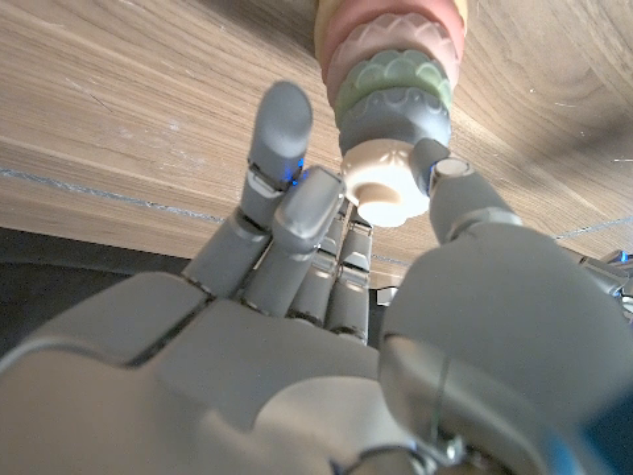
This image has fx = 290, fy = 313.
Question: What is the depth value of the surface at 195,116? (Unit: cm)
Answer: Approximately 27.5 centimeters.

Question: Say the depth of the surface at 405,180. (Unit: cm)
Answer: Approximately 12.4 centimeters.

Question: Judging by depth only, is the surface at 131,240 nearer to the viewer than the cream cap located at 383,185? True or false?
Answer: False.

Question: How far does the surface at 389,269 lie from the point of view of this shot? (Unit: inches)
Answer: Approximately 28.5 inches.

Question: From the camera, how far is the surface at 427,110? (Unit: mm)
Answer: Approximately 129 millimeters.

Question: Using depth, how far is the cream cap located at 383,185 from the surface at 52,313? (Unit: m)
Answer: Approximately 0.661 meters.

